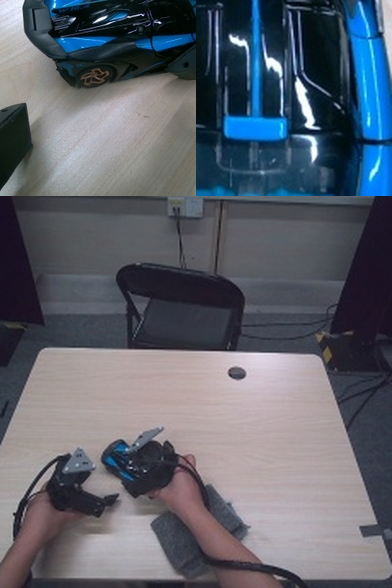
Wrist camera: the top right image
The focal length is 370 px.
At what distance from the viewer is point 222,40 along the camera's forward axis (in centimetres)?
6.7

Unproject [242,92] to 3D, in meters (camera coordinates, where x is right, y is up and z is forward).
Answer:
(-0.009, 0.001, 0.066)

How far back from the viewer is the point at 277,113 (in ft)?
0.22

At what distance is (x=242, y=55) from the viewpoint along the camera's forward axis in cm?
6.7

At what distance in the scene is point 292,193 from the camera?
70 mm

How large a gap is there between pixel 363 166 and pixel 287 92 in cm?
2.1

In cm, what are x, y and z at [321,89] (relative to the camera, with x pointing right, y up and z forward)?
(0.5, 0.2, 7.1)

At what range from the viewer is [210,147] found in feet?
0.22

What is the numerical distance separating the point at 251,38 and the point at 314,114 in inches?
0.71

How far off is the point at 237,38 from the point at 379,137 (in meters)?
0.03

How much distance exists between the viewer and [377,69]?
8.1 centimetres

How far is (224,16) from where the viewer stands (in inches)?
2.69

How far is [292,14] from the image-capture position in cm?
7.1

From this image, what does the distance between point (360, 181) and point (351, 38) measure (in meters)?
0.03

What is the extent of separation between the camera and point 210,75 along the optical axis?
0.07m

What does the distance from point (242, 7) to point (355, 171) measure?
0.04 metres

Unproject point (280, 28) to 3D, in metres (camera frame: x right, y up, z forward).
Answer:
(-0.003, 0.013, 0.069)
